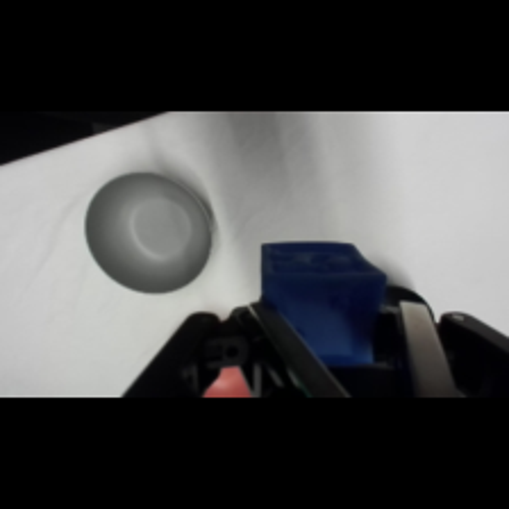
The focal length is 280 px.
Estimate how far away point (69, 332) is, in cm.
49.0
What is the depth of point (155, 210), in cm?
42.9
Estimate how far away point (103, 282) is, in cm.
46.4
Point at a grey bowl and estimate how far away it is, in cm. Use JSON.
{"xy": [148, 235], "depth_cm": 43.8}
